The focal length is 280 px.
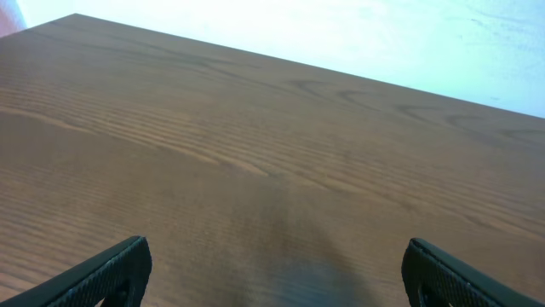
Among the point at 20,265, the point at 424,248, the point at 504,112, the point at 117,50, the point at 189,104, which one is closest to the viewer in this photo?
the point at 424,248

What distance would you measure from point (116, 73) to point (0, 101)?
0.150m

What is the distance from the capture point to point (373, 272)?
256 mm

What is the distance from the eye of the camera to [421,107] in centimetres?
52.7

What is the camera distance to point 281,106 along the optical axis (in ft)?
1.488

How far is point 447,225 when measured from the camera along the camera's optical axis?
0.313 m

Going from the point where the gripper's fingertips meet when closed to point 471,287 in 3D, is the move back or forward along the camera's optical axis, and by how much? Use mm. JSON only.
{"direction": "back", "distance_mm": 32}

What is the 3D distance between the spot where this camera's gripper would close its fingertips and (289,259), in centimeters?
17.1

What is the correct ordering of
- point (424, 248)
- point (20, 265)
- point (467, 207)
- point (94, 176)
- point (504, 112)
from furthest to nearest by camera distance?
1. point (504, 112)
2. point (467, 207)
3. point (94, 176)
4. point (20, 265)
5. point (424, 248)

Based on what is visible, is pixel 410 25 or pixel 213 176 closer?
pixel 213 176

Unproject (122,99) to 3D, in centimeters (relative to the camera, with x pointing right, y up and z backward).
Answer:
(-22.2, 8.0, -40.1)

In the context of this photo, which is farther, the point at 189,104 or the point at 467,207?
the point at 189,104

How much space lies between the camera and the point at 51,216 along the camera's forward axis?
25.0 centimetres

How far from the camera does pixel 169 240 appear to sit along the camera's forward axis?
0.821 ft

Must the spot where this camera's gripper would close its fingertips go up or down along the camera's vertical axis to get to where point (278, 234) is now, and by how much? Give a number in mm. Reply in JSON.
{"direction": "down", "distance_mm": 45}

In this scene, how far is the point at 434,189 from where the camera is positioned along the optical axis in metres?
0.355

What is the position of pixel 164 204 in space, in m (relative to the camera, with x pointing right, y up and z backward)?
(-0.111, -0.050, -0.279)

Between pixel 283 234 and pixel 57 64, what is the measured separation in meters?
0.462

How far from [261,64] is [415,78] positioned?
0.334 metres

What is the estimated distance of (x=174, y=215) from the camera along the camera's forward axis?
0.271 metres

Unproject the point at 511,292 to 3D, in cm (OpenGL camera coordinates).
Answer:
(5.2, -3.0, -6.0)

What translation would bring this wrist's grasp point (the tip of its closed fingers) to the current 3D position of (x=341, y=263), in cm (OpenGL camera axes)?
(6.4, -6.8, -16.3)

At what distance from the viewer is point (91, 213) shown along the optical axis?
0.258 meters

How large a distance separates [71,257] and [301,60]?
0.539 m

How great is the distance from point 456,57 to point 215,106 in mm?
497

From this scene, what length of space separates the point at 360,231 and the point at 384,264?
39 mm

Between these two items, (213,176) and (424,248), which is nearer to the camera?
(424,248)
